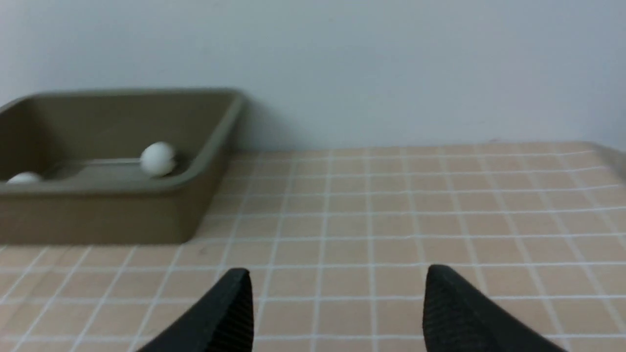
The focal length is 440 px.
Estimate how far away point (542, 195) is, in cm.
49.8
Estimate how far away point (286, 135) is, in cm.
60.7
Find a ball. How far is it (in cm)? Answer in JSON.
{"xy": [157, 163], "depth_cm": 54.7}
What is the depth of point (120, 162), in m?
0.601
